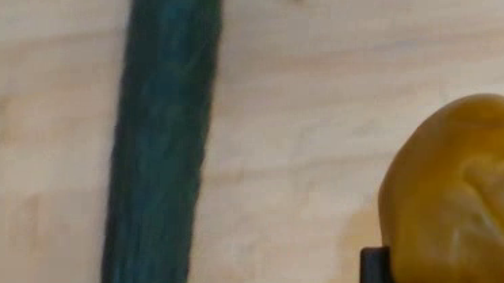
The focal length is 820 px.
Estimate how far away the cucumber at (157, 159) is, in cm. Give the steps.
Physical span: about 3.6 cm
Edge pixels: (112, 153), (200, 165)
Span in pixels = sqrt((200 - 112)^2 + (165 - 153)^2) = 89 px
Depth = focal length * physical span / span in pixels = 820 * 3.6 / 89 = 33.2 cm
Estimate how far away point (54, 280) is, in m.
0.366
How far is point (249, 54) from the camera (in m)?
0.373
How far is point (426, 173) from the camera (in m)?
0.172
